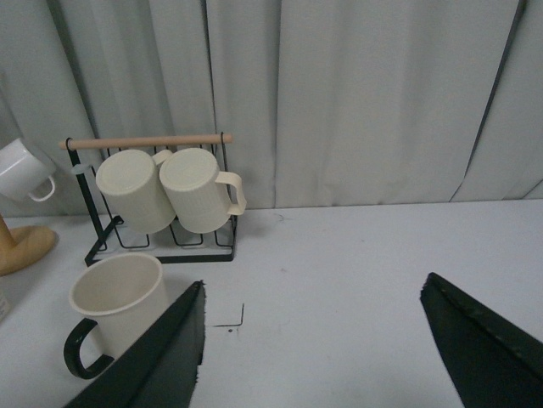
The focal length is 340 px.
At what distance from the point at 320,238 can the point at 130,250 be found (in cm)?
30.4

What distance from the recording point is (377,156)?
0.57 meters

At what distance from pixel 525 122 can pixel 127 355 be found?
0.65 meters

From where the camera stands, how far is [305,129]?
1.747ft

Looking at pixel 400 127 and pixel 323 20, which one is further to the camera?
pixel 400 127

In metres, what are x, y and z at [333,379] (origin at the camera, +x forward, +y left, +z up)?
(0.346, -0.063, -0.176)

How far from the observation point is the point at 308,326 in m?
0.40

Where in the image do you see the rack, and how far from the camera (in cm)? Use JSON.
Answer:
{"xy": [197, 257], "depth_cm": 50.6}

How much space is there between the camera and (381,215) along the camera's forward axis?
61.2cm

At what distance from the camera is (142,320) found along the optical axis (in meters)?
0.33

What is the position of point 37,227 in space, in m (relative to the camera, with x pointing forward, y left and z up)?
(0.576, 0.403, -0.033)

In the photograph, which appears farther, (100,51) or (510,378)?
(100,51)

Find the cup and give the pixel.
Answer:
[119,301]

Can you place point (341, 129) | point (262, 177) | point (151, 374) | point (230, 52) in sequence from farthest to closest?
point (262, 177) > point (341, 129) > point (230, 52) > point (151, 374)

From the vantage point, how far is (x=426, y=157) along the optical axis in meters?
0.57

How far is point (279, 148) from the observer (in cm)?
55.2

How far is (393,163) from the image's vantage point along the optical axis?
1.904ft

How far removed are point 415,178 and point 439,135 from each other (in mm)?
88

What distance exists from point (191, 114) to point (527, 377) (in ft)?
1.66
